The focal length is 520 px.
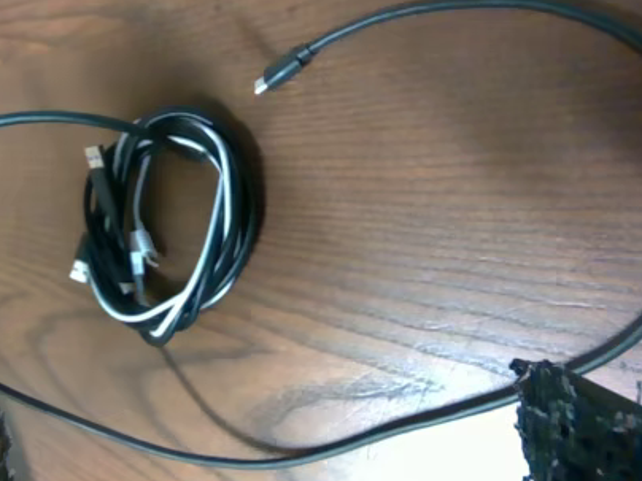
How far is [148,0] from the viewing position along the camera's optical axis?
0.29 metres

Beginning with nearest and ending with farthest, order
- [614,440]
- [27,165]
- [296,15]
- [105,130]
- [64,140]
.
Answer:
[614,440], [296,15], [105,130], [64,140], [27,165]

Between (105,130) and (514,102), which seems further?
(105,130)

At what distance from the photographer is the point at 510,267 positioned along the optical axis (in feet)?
0.63

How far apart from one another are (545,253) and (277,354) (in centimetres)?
12.2

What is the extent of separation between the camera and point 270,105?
9.68 inches

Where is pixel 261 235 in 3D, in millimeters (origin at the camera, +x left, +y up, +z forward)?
(29, 2, 248)

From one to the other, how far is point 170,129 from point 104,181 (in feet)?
0.17

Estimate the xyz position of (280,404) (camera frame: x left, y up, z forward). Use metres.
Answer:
(0.020, -0.076, 0.241)

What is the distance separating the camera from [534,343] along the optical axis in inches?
7.44

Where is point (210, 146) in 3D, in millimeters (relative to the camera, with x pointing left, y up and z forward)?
(54, 46, 246)

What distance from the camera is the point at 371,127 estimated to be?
220 millimetres

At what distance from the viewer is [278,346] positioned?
24.2 cm

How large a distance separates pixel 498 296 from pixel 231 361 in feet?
0.43

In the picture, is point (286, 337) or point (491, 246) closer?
point (491, 246)

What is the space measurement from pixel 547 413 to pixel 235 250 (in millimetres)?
175

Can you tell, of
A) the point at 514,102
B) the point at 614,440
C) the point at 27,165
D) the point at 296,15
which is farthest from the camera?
the point at 27,165

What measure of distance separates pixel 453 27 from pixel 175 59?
0.15 m

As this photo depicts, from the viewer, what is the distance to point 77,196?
32.5cm

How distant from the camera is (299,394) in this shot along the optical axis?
0.774 ft

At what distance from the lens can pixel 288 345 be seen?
24.0 cm

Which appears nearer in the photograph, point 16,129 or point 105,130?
point 105,130

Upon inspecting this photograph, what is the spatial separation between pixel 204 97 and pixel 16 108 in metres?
0.20
